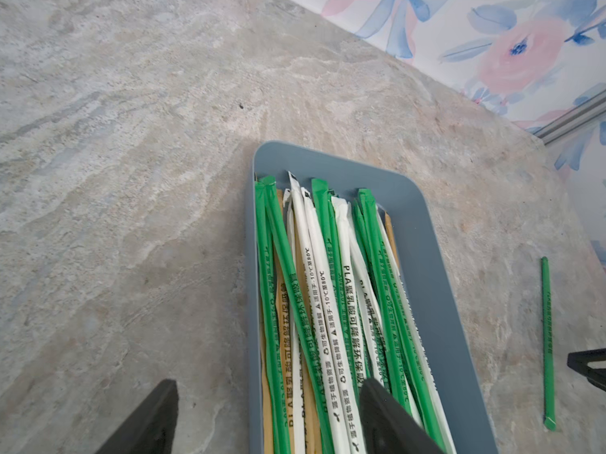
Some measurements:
What is the remaining forward travel for the fingers to reach the straws at (328, 307)? Tell me briefly. -> Something like 97 mm.
How much distance separates the camera from the storage box at (430, 260)? Tell me briefly. -> Looks like 258 mm.
what sideways move puts the gripper in line with the straws at (328, 307)? Tell me briefly. -> 43 mm to the right, roughly.
how far left or right do the fingers have to go to be in line with the storage box at (430, 260)
Tell me briefly. -> Close to 151 mm to the right.
